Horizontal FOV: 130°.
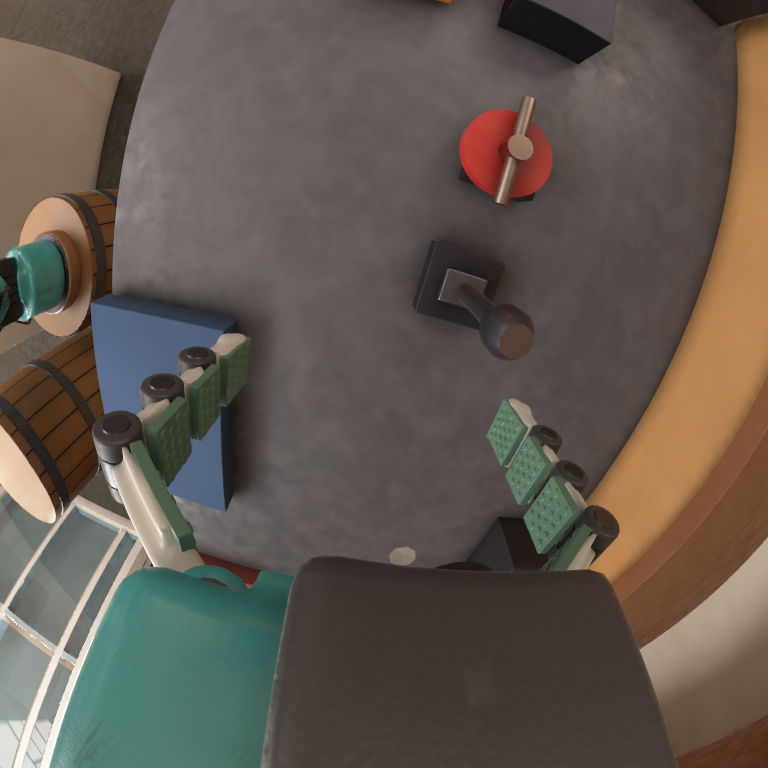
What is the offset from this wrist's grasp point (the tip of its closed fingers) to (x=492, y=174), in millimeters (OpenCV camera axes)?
(118, -225, 151)

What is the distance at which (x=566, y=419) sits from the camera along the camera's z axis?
1.709 ft

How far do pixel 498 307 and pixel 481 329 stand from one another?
0.068 ft

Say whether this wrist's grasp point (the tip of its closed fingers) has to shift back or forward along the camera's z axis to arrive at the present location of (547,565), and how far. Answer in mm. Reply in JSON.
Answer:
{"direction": "back", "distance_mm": 72}

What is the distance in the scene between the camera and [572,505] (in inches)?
3.58

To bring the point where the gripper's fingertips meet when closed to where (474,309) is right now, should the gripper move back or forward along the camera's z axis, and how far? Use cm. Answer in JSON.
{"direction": "forward", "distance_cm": 14.3}

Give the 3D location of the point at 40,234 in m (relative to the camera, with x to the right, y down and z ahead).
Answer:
(-0.778, -0.339, 0.428)

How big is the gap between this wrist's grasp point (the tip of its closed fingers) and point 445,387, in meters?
0.355

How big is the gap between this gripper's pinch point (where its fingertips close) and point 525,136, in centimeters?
30.4

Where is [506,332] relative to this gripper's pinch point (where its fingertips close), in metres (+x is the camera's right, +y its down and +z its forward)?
(0.086, -0.037, 0.069)

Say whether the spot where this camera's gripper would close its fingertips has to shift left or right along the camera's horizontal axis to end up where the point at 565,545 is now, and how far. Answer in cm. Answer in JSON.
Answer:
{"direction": "right", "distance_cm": 5.3}

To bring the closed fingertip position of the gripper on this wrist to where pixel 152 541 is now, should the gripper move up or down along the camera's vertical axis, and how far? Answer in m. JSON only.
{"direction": "down", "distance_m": 0.030}

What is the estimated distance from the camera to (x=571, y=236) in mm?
385

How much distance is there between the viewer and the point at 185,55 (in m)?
0.253

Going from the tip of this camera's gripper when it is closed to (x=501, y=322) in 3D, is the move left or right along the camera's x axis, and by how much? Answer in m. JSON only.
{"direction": "right", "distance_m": 0.084}

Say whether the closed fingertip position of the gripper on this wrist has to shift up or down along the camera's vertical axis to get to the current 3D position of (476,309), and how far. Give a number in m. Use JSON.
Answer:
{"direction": "up", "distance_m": 0.068}

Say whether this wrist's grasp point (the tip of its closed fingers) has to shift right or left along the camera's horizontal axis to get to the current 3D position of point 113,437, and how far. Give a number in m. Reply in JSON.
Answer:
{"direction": "left", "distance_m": 0.064}

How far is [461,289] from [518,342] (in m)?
0.145

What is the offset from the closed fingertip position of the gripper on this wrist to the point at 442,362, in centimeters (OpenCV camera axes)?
(8.6, -3.3, 32.4)
